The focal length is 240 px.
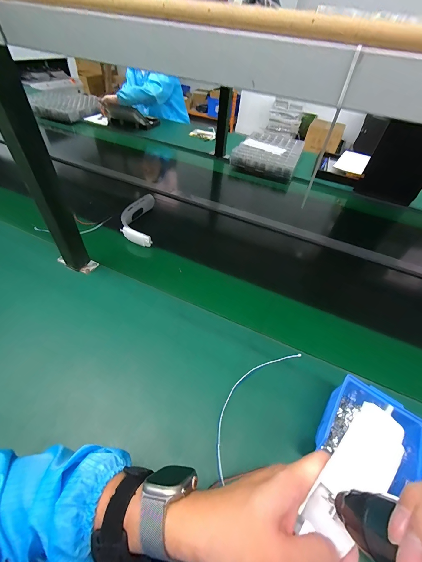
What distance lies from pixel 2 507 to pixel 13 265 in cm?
64.2

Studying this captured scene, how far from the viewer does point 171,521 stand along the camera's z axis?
19.3 cm

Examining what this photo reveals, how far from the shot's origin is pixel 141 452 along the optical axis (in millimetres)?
350

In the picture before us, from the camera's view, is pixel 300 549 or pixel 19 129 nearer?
pixel 300 549

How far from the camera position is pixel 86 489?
0.735ft

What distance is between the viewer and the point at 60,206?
19.37 inches

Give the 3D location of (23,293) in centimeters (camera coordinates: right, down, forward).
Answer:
(-50.9, 3.3, 64.2)

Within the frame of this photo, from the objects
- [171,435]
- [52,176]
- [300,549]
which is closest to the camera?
[300,549]

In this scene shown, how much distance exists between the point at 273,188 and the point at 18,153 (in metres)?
1.006

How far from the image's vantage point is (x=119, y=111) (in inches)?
51.38

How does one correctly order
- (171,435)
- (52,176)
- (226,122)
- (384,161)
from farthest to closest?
(226,122) → (384,161) → (52,176) → (171,435)

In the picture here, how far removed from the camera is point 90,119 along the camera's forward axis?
55.52 inches

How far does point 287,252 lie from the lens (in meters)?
1.474

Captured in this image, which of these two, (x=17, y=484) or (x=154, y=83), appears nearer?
(x=17, y=484)

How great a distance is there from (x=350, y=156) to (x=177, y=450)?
1.454 m

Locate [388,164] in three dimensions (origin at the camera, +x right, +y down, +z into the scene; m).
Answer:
(0.720, -0.475, 0.959)

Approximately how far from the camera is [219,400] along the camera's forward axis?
403mm

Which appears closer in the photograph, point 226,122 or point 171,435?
point 171,435

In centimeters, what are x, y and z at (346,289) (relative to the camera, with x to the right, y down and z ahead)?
(50.5, 3.3, 88.1)

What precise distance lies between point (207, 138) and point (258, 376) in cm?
134.5

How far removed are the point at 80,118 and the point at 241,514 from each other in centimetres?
183.9

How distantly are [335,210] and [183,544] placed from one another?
1.259m

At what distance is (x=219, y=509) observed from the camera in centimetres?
18.9
